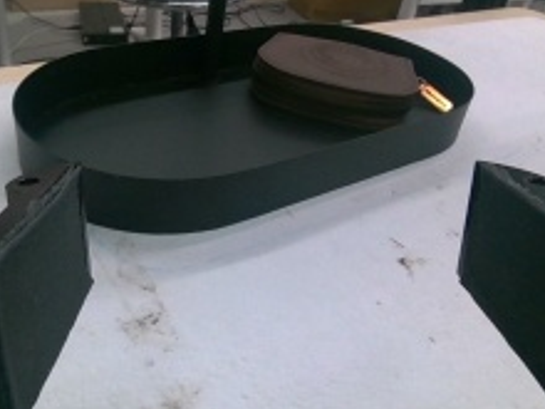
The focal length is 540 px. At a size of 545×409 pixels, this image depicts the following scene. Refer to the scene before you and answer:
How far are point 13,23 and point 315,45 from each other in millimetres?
2110

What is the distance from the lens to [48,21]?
2.124 m

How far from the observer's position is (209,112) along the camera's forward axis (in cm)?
34.9

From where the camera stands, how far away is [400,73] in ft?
1.239

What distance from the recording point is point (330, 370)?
0.655ft

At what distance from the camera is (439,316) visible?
23.2 centimetres

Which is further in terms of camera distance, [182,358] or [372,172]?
[372,172]

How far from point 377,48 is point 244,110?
0.135 metres

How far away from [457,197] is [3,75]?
0.311 m

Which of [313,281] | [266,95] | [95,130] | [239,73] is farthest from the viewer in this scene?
[239,73]

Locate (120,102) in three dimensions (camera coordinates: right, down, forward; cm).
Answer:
(-9.9, -6.6, 33.9)

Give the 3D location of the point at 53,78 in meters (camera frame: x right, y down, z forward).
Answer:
(-0.131, -0.076, 0.310)

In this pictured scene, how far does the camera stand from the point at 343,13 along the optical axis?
2603 mm

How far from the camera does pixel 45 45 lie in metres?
1.976

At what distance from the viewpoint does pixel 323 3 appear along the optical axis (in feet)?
8.415

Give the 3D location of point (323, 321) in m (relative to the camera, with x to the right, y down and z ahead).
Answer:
(0.020, 0.047, 0.219)

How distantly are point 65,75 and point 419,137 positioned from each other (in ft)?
0.708

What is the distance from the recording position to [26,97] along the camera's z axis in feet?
0.950

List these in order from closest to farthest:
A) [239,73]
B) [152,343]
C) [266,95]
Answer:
[152,343] < [266,95] < [239,73]

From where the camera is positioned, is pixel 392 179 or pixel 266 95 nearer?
pixel 392 179

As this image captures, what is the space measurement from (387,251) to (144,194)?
0.385 ft

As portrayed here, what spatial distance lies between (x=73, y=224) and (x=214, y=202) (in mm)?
149
